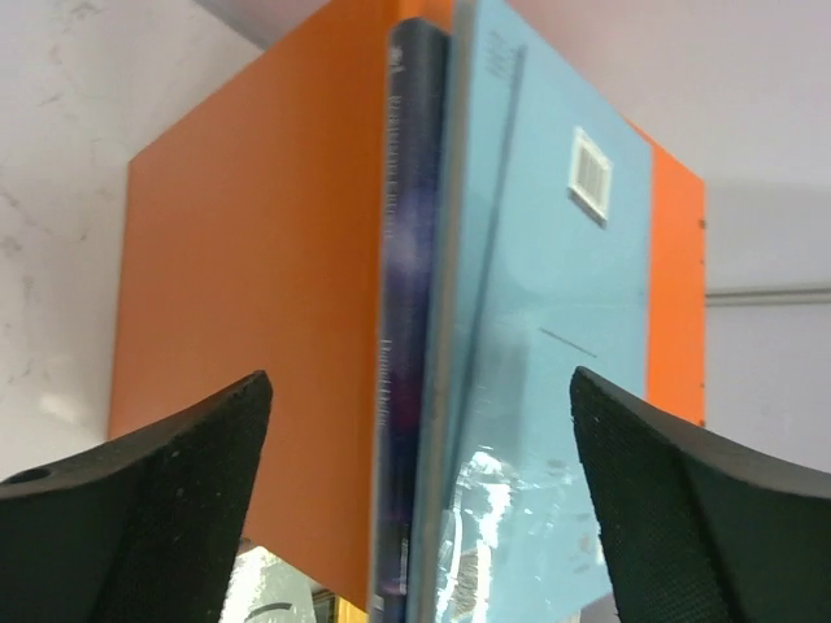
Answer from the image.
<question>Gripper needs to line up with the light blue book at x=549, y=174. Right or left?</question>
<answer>right</answer>
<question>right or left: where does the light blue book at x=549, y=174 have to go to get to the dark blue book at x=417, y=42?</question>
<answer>left</answer>
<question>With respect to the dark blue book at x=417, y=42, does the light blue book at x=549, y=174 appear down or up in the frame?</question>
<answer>down</answer>
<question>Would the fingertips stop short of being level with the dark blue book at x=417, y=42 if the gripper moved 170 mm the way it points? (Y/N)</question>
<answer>N</answer>
